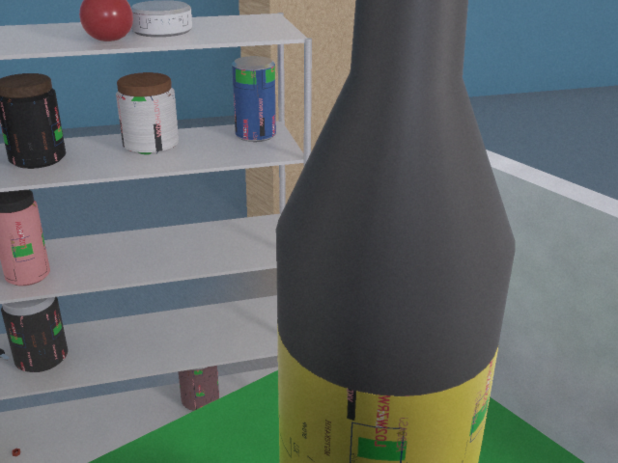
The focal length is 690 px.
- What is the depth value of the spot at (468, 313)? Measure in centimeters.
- 19.8 centimetres
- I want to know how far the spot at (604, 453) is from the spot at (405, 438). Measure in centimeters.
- 28.3 centimetres
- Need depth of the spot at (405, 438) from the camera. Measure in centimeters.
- 21.5 centimetres
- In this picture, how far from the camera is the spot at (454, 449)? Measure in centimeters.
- 22.6 centimetres
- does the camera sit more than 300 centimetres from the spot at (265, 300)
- no
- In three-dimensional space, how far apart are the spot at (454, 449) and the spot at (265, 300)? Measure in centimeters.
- 112.6 centimetres
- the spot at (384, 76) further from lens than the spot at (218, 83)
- no
